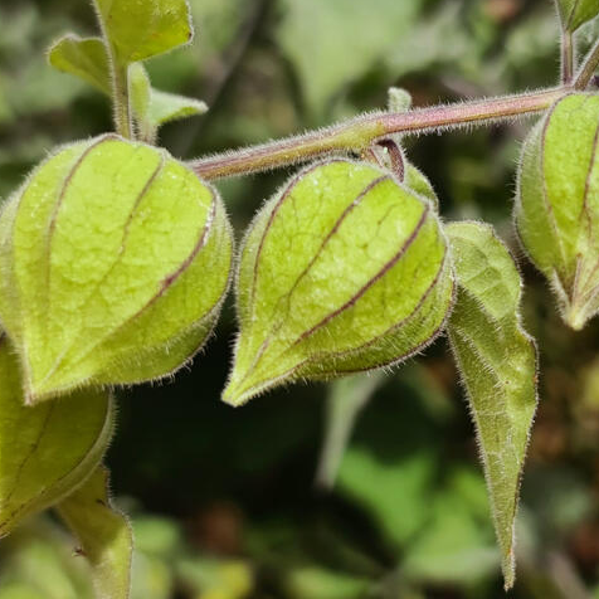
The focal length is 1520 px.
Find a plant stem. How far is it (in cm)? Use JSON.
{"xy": [457, 118], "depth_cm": 20.6}
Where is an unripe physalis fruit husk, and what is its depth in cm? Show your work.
Position in the image: (108, 266)
Edge pixels: (28, 398), (176, 162)
Apparent span = √((176 - 28)² + (398 - 162)²) = 279 px
Real span ≈ 3.4 cm
Distance = focal length × real span / apparent span = 1520 × 3.4 / 279 = 18.5 cm
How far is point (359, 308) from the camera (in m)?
0.192
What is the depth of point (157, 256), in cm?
18.5
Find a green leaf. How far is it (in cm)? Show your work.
Position in the image: (493, 368)
Edge pixels: (477, 222), (510, 587)
Apparent span = √((510 - 477)² + (587 - 222)²) = 366 px
Real span ≈ 4.7 cm
Distance = focal length × real span / apparent span = 1520 × 4.7 / 366 = 19.5 cm
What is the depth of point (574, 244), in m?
0.195
